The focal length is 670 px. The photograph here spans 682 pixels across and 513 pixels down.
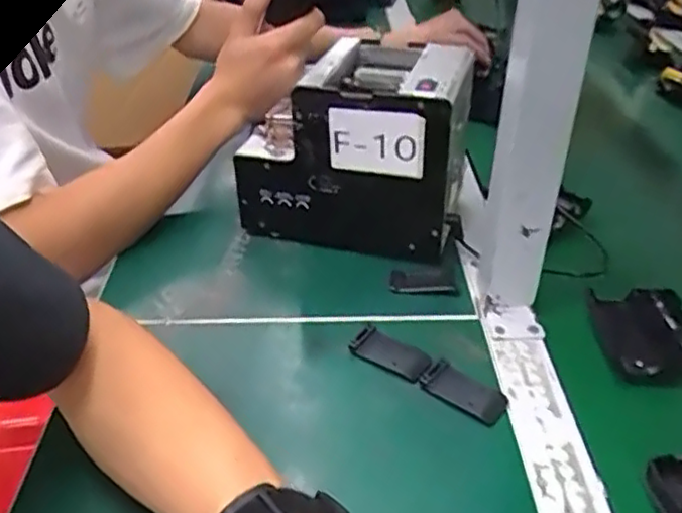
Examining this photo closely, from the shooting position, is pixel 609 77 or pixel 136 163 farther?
pixel 609 77

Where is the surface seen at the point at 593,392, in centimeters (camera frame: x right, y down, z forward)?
(17.7, 9.5, 47.2)

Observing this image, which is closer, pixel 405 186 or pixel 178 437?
pixel 178 437

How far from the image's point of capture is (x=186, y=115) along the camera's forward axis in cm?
63.0

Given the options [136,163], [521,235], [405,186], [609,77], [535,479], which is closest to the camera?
[535,479]

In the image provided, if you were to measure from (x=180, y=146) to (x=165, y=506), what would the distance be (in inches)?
14.52

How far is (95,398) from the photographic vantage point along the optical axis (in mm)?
382

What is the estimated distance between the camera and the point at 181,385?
0.384 m

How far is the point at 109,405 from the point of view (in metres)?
0.378

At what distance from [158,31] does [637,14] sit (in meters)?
0.858

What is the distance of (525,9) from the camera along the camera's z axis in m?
0.416

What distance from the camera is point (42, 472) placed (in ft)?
1.263

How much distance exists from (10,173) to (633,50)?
0.937m

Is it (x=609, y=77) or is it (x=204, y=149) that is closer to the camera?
(x=204, y=149)

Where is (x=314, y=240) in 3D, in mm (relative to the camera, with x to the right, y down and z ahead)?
(-23, -14, 582)

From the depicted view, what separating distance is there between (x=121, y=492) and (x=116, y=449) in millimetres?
25

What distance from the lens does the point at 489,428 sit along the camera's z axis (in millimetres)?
425

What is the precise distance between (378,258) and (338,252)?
0.035 metres

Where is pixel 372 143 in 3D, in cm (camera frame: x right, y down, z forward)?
(2.5, -8.7, 52.2)

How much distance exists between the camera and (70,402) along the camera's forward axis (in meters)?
0.396

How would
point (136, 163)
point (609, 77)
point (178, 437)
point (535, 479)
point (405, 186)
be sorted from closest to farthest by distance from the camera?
point (178, 437) < point (535, 479) < point (405, 186) < point (136, 163) < point (609, 77)

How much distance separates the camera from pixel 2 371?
33.2 centimetres

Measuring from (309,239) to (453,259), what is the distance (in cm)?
12.5
